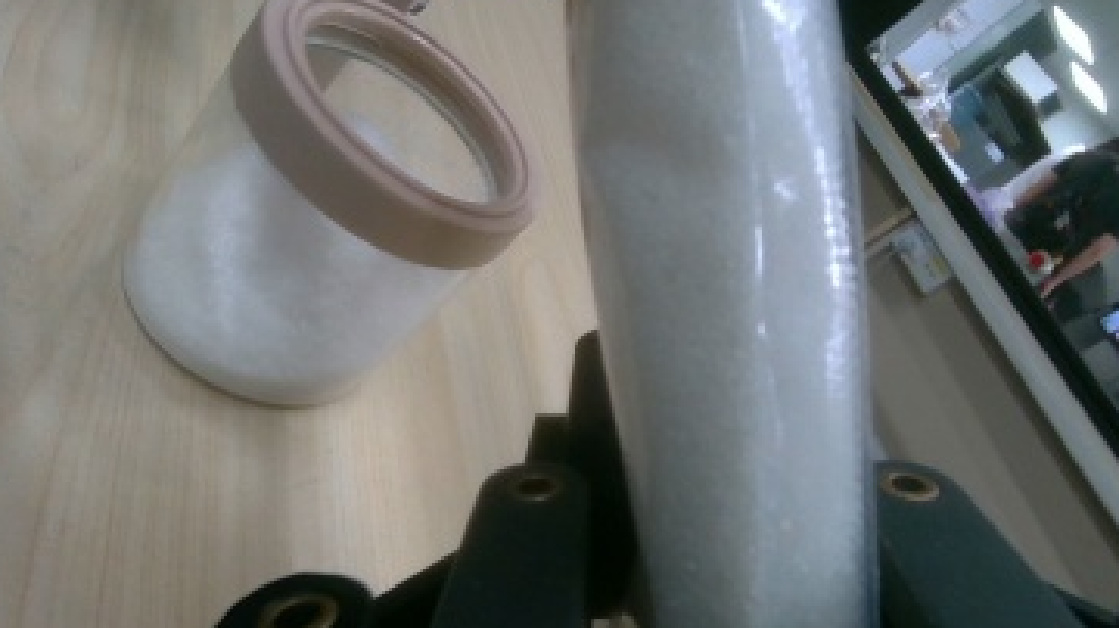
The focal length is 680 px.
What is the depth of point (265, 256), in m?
0.162
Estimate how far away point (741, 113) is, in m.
0.060
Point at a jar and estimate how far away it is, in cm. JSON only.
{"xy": [340, 194], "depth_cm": 14.5}
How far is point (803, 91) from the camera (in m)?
0.061
